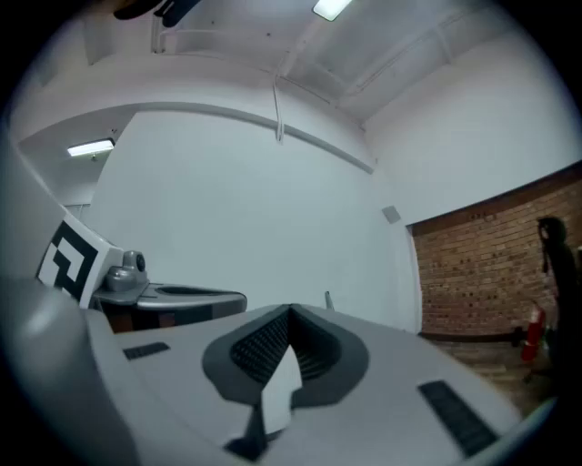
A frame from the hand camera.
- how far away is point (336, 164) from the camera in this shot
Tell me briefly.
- Along the camera's viewing axis, point (336, 164) is 114.3 cm out.
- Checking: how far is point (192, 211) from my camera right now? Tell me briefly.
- The estimated depth of point (192, 211) from the camera is 51.0 cm.
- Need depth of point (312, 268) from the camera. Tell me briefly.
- The range from the camera to point (312, 268) is 74.5 cm.
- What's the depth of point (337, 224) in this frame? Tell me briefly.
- Measured from the camera, point (337, 224) is 94.3 cm away.
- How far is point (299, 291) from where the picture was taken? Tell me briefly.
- Point (299, 291) appears at a camera distance of 66.9 cm.
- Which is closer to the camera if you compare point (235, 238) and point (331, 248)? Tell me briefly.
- Comparing point (235, 238) and point (331, 248), the smaller distance from the camera belongs to point (235, 238).
